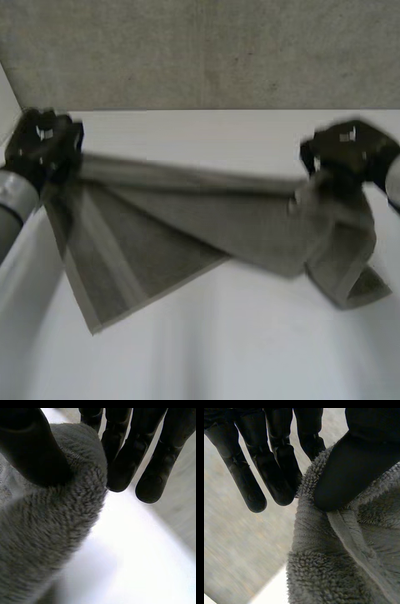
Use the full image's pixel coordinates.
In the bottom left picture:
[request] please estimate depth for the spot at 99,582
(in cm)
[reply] 30.9 centimetres.
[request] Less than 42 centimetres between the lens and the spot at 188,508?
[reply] No
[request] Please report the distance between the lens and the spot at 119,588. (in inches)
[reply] Roughly 12.7 inches from the viewpoint.
